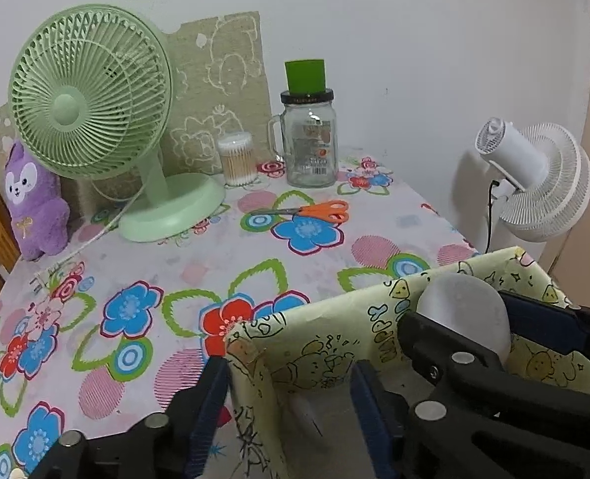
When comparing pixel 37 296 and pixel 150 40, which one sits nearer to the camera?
pixel 150 40

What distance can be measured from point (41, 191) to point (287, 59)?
0.452 metres

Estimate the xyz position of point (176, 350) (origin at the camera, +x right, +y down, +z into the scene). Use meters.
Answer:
(-0.103, 0.094, 0.238)

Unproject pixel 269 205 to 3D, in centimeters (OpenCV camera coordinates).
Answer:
(-3.4, -4.7, 41.6)

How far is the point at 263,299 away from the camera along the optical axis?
279mm

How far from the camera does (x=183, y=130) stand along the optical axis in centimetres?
47.5

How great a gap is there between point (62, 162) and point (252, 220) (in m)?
0.253

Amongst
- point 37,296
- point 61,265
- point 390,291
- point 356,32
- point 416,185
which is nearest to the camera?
point 390,291

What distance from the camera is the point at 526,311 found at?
0.107m

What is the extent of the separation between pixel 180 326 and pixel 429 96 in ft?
2.013

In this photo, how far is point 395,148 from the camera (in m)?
0.597

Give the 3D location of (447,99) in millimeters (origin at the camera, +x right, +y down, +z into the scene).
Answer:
(324, -315, 551)

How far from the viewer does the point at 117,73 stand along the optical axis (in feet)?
0.722

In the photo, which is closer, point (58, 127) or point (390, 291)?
point (390, 291)

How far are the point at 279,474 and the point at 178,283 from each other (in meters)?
0.245

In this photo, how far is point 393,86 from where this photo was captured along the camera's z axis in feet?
1.696

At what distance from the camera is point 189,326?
25.8 cm

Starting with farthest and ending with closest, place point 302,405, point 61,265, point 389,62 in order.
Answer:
1. point 389,62
2. point 61,265
3. point 302,405

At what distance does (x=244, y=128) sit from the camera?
504 mm

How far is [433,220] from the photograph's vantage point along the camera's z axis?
0.361 metres

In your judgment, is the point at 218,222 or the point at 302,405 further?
the point at 218,222

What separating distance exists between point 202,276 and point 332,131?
0.856ft

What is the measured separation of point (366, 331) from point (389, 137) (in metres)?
0.524
